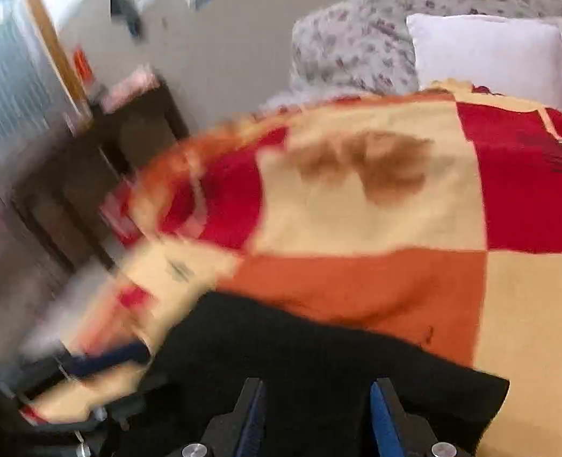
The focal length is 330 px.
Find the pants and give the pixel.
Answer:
[309, 384]

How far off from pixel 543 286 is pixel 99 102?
2.17 m

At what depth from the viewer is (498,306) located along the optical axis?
0.19 meters

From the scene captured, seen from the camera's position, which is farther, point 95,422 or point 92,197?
point 92,197

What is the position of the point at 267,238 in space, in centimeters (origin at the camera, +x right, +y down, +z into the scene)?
(-1.5, 1.1, 36.6)

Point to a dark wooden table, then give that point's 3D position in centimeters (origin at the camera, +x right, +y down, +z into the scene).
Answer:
(82,141), at (-94.9, -47.0, 136.7)

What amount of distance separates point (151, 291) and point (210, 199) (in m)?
0.16

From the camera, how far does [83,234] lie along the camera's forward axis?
1.37 m

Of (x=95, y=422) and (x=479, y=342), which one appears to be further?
(x=479, y=342)

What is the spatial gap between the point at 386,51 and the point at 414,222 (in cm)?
72.5

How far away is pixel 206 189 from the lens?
480 millimetres

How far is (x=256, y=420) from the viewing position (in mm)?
86

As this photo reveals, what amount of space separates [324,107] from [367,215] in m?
0.27

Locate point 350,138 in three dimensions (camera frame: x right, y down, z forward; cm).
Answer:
(7.3, -10.0, 35.0)

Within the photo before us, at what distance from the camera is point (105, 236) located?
2.06 meters

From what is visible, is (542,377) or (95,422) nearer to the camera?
(95,422)

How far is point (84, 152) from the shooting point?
54.70 inches

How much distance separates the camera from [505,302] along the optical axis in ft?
0.63

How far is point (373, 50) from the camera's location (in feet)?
2.64
